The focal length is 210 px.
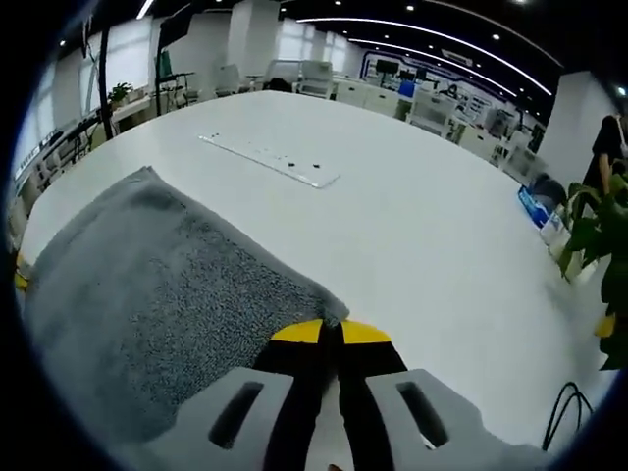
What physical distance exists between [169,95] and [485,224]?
2527 mm

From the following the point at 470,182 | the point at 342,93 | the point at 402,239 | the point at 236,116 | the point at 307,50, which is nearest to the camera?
the point at 402,239

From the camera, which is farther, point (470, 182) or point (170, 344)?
point (470, 182)

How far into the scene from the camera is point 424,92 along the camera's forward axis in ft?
6.278

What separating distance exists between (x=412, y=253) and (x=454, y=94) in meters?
6.072

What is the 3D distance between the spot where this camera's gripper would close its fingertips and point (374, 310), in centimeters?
2.5

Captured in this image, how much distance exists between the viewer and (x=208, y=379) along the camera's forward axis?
77mm

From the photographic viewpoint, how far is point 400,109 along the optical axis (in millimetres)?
2026

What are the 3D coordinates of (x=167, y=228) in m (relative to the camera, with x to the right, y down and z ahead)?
(-0.146, -0.001, 0.153)

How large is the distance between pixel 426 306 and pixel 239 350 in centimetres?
13.5

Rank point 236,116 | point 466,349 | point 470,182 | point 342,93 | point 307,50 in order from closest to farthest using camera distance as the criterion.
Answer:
point 466,349 → point 470,182 → point 236,116 → point 342,93 → point 307,50

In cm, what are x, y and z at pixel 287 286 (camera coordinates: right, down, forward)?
(-2.3, 3.6, 12.7)

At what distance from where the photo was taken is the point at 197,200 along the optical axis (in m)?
0.191

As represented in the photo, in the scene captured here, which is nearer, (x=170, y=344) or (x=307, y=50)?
(x=170, y=344)

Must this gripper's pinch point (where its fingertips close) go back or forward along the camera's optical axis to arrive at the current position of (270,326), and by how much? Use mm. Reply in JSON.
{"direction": "back", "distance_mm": 20}

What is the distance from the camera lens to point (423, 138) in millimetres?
515

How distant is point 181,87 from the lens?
1.411m

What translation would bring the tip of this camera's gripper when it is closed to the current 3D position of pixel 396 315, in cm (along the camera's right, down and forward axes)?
(4.0, 0.7, 0.7)

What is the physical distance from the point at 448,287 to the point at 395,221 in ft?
0.291

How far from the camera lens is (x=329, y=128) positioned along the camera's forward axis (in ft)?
1.372

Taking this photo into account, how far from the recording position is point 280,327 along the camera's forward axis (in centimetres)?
10.8

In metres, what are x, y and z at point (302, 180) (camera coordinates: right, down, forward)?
(-0.027, -0.058, 0.244)

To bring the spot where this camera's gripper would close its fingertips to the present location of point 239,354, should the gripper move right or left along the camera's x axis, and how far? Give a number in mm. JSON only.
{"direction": "left", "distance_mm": 58}

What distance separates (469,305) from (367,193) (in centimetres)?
16.7

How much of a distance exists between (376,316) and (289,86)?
2.600 metres

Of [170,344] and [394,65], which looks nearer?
[170,344]

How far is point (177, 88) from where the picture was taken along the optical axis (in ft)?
4.500
